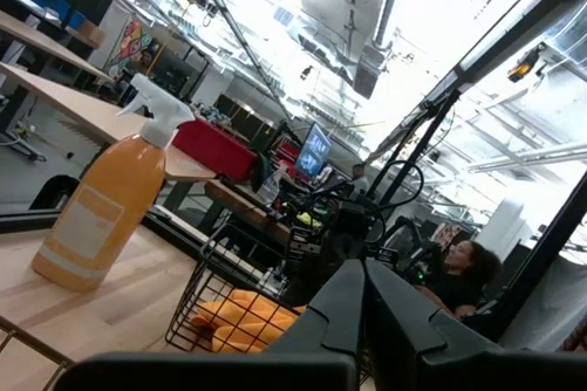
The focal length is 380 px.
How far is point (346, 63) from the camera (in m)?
4.933
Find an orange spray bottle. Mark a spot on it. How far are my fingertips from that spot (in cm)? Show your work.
Where the fingertips would meet: pixel (367, 280), depth ≈ 11.0 cm
Orange spray bottle: pixel (111, 200), depth ≈ 43.8 cm
Ahead = object depth - fingertip depth = 43.8 - 11.0 = 32.8 cm
Right of the fingertips ≈ -26.6 cm
Down from the fingertips ≈ -3.5 cm
Straight-line distance = √(ahead² + right² + down²) = √(32.8² + (-26.6)² + (-3.5)²) = 42.4 cm
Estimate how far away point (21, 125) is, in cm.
352.2
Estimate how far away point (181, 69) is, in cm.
478.1
